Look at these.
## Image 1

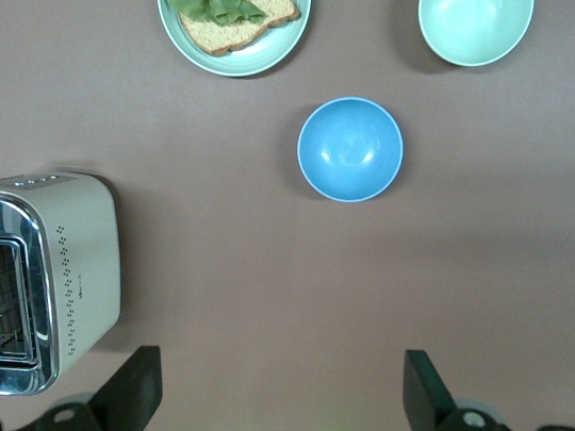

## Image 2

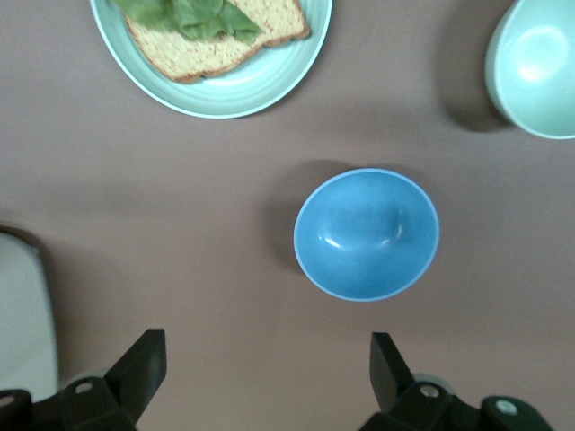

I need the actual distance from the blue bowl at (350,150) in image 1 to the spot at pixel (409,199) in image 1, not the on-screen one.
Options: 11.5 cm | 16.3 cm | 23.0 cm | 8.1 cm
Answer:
11.5 cm
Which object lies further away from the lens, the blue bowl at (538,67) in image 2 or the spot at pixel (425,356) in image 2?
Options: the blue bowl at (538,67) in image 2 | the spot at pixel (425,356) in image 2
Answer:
the spot at pixel (425,356) in image 2
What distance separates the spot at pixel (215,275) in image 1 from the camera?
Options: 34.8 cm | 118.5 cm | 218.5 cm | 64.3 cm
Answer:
64.3 cm
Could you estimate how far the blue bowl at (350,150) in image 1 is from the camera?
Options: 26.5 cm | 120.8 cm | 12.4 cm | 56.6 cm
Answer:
56.6 cm
